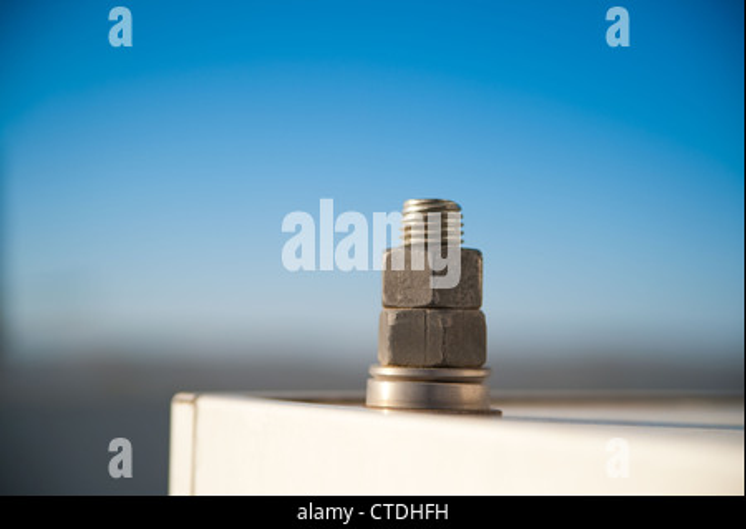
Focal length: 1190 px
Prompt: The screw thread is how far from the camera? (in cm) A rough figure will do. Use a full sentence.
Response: The distance between the lens and the screw thread is 30 centimetres.

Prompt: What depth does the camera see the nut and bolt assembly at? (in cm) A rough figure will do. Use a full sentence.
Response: The nut and bolt assembly sits 30 centimetres from the camera.

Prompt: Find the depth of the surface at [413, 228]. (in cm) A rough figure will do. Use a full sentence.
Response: The range from the camera to the surface at [413, 228] is 31 centimetres.

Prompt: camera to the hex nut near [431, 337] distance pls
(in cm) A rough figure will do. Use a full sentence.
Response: From the viewpoint of this photo, the hex nut near [431, 337] is 30 centimetres away.

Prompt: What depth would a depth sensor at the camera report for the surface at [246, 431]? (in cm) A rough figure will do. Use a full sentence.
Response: The distance from the camera to the surface at [246, 431] is 28 centimetres.

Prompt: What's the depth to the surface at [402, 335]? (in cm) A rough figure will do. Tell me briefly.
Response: The camera depth at the surface at [402, 335] is 30 centimetres.

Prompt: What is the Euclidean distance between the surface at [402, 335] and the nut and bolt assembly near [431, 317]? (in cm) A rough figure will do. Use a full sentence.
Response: The surface at [402, 335] and the nut and bolt assembly near [431, 317] are 1 centimetre apart.

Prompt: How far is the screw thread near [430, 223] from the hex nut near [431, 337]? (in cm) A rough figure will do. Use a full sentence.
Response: The direct distance between the screw thread near [430, 223] and the hex nut near [431, 337] works out to 3 centimetres.

